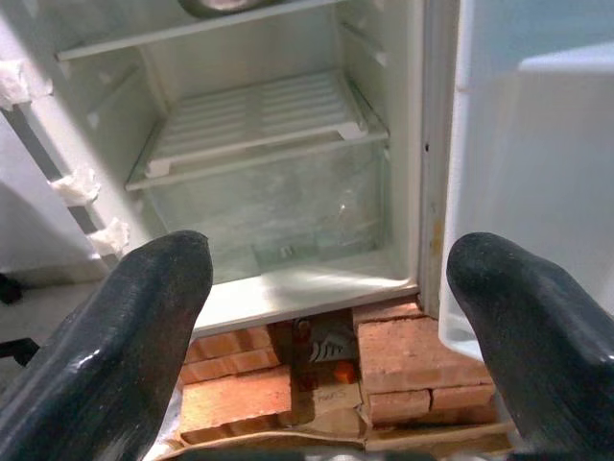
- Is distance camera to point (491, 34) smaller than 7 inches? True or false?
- false
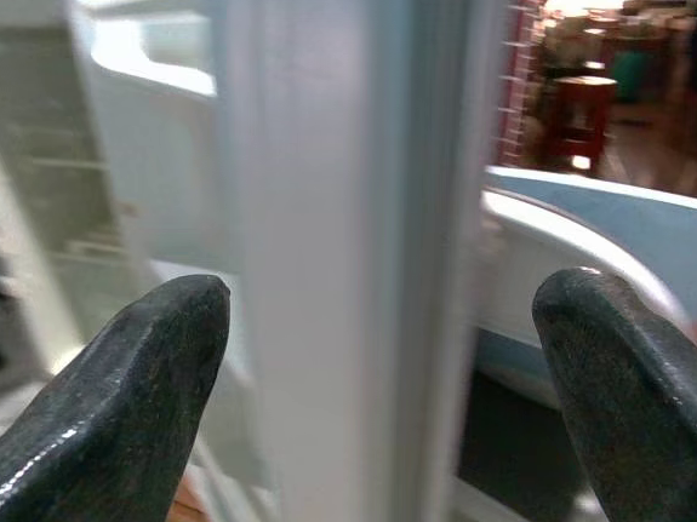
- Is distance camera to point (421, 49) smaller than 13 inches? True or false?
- true
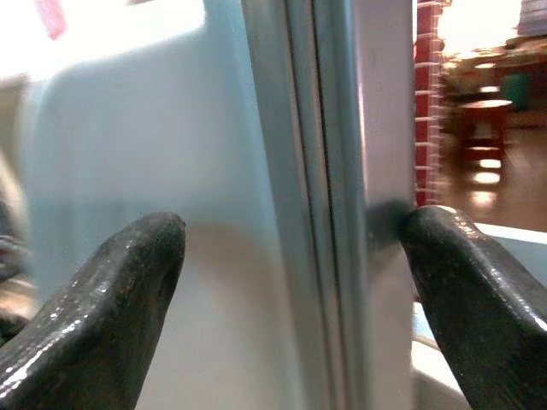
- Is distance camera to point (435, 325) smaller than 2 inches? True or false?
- false
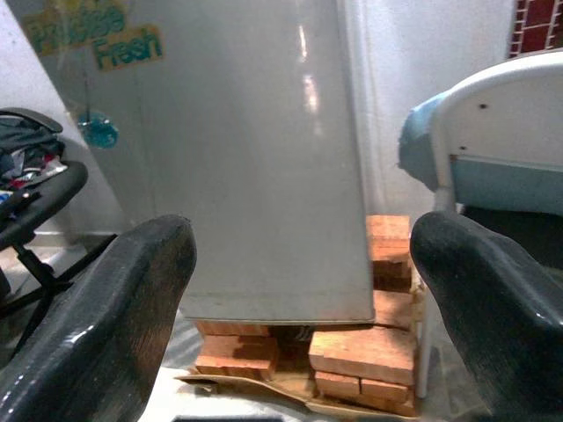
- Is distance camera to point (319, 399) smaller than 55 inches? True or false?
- true
